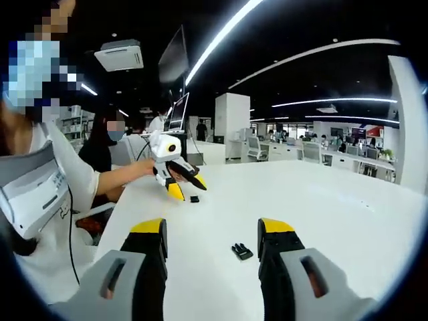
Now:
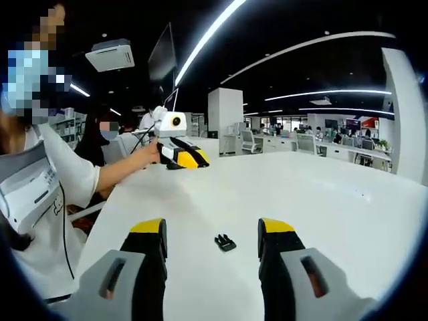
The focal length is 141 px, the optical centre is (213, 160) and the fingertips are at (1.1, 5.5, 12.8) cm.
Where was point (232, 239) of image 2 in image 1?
[248, 248]
